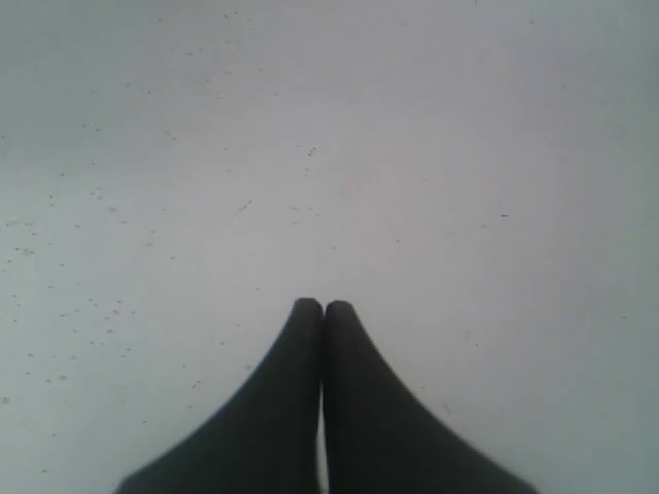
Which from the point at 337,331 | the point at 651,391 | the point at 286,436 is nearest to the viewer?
the point at 286,436

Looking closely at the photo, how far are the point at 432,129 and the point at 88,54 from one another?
26.0 centimetres

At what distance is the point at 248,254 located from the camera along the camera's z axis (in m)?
0.365

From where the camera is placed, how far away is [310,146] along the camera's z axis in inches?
14.66

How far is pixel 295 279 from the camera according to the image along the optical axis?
363mm

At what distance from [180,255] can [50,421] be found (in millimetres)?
144

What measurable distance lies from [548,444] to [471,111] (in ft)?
0.786

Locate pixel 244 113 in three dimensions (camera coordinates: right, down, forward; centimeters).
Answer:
(-6.2, -8.4, 37.5)

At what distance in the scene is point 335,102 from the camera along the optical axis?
37.5cm

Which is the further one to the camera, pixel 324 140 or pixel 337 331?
pixel 324 140

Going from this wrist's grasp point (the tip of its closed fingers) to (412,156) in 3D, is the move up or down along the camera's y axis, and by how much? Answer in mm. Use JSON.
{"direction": "up", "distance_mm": 84}

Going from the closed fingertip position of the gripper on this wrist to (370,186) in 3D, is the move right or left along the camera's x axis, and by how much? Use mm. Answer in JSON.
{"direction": "right", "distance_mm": 31}

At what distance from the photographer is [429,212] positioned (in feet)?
1.205

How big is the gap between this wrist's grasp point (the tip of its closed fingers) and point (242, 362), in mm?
253

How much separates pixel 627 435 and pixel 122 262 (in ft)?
1.223

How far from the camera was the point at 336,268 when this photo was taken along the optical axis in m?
0.364

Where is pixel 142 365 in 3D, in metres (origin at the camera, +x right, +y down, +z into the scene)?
(-0.130, 0.097, 0.359)

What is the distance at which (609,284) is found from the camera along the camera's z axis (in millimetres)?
362

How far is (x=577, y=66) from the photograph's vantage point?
376 mm

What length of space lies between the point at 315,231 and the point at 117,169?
150 mm

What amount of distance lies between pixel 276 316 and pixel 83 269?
14.1cm

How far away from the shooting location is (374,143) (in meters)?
0.372

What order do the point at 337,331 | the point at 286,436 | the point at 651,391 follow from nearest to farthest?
the point at 286,436 → the point at 337,331 → the point at 651,391

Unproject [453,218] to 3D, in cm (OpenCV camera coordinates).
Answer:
(9.0, -0.7, 36.7)

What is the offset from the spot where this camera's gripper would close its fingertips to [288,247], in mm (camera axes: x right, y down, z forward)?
(-28, -18, 245)

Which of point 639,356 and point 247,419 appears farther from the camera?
point 639,356
